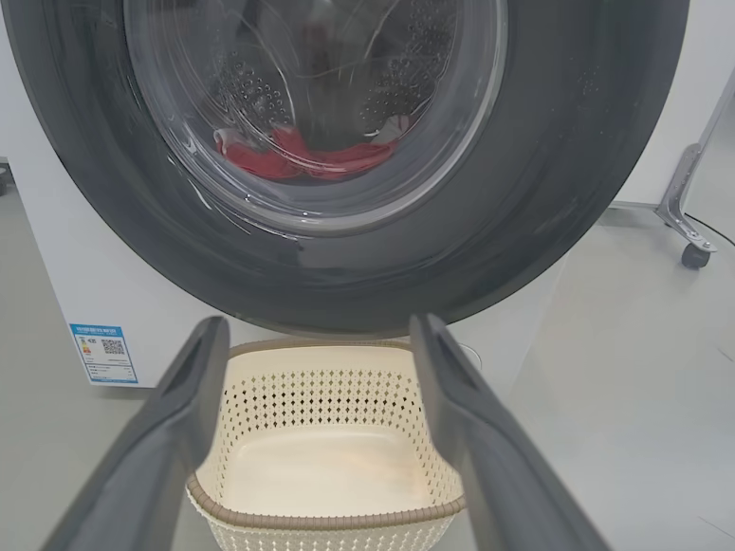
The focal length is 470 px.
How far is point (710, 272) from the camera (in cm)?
96.6
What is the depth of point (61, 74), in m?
0.36
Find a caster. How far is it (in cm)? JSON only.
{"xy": [696, 257], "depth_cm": 95.7}
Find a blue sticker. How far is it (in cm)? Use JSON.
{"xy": [98, 338], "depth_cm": 54.3}
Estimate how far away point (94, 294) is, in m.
0.51
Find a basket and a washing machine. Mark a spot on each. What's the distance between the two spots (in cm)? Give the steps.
Basket: at (325, 489), depth ≈ 50.6 cm
Washing machine: at (338, 112), depth ≈ 44.5 cm
Difference in the image plane ≈ 39.0 cm
Depth difference = 50.6 − 44.5 = 6.1 cm
Total distance = √(difference in the image plane² + depth difference²) = √(39.0² + 6.1²) = 39.5 cm
